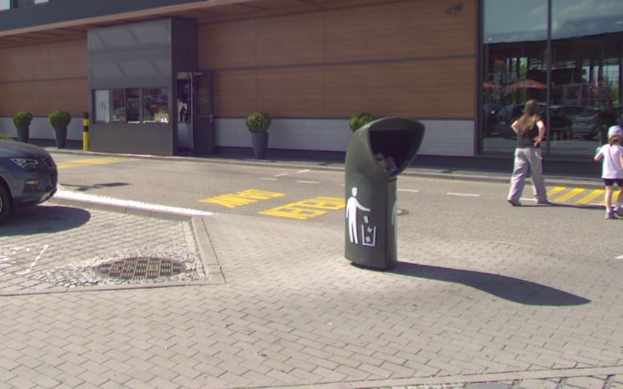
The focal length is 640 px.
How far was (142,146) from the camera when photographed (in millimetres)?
18113

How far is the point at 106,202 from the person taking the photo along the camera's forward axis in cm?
1021

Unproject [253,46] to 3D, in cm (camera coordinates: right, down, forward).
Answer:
(-155, -388, 1710)

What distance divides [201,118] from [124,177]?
189 inches

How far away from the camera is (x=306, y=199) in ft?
37.1

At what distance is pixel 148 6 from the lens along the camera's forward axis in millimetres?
18954

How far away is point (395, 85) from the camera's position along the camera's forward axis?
1527cm

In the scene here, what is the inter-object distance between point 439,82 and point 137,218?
8.27 metres

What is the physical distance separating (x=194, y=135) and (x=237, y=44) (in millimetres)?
2911

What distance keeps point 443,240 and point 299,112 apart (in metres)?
9.66

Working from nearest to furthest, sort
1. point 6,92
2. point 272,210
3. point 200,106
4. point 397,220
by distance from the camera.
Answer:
point 397,220 < point 272,210 < point 200,106 < point 6,92

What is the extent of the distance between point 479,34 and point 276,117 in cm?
536

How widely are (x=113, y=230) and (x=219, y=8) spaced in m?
9.21

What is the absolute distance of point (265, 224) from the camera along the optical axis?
8.55 metres

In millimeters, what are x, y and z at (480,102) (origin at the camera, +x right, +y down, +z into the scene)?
(3504, -1930, 14434)

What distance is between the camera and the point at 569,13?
1387 cm

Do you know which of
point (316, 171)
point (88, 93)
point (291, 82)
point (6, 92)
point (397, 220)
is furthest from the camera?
point (6, 92)

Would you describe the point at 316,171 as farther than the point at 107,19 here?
No

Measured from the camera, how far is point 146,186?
12.7 metres

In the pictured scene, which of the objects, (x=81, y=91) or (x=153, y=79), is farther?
(x=81, y=91)

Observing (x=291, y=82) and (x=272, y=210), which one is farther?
(x=291, y=82)

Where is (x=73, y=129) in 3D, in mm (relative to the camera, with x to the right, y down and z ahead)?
(-8189, -2105, 21251)

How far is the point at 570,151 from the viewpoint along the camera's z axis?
13.9m
